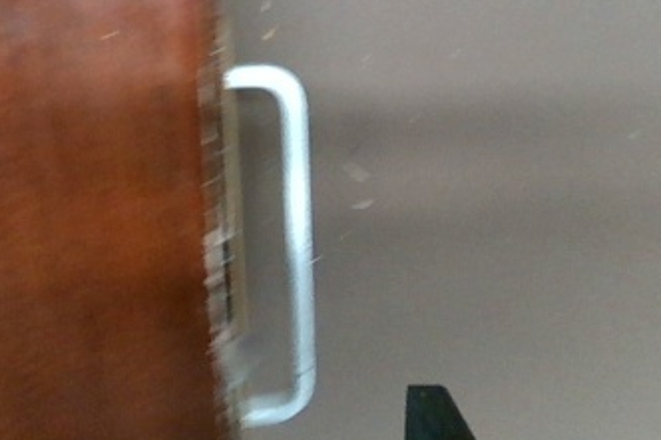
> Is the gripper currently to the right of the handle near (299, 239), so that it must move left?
no
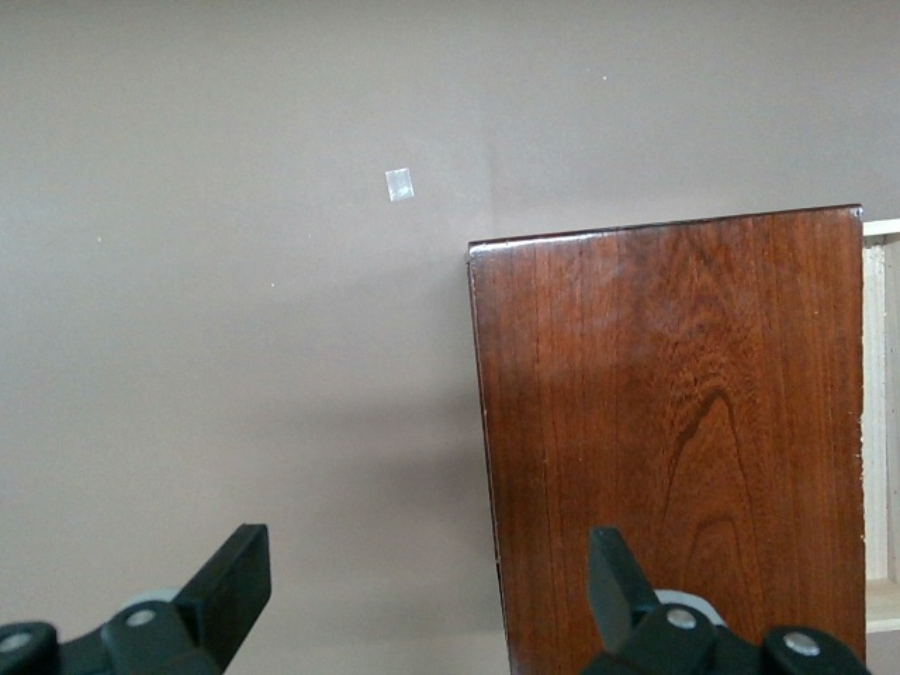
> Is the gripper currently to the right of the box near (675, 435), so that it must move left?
no
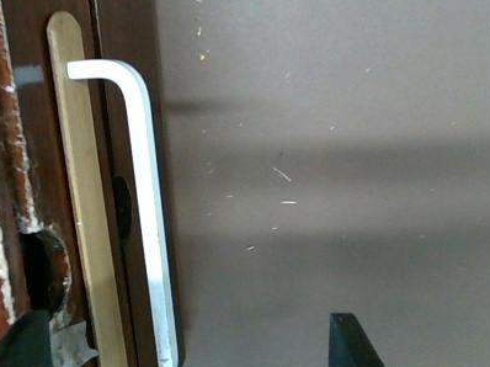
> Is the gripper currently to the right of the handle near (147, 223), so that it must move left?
yes
